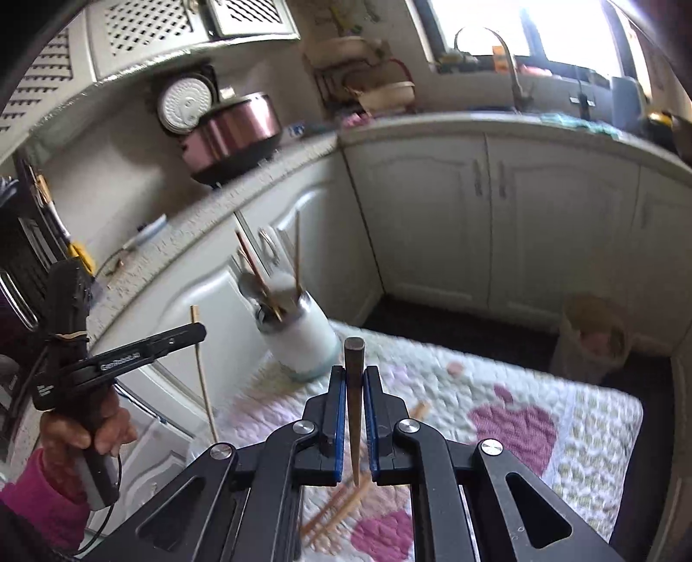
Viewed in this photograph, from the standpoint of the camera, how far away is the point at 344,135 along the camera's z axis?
697 millimetres

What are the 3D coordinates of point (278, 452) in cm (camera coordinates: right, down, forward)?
(-2.0, 4.2, 6.6)

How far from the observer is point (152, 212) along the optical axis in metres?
0.700

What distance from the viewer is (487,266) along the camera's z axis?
31.57 inches

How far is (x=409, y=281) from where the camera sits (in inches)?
41.98

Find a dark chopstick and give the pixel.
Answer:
[354, 389]

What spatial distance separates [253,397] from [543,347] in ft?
3.151

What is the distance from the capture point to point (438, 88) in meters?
0.840

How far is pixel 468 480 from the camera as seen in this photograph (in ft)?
0.201

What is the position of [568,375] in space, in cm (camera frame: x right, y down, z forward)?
(64.9, 20.4, 56.7)

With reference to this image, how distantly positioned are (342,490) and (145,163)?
3.450 feet

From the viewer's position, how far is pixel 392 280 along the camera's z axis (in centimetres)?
111.4

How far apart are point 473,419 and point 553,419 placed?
113mm

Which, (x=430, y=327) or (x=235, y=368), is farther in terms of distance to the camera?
(x=430, y=327)

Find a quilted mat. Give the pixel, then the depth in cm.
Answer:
(540, 389), 27.2 cm

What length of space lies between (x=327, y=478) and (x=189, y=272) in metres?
0.531

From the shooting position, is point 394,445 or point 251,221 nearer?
point 394,445

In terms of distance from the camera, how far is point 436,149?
0.613 meters

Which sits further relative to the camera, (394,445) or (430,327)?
(430,327)
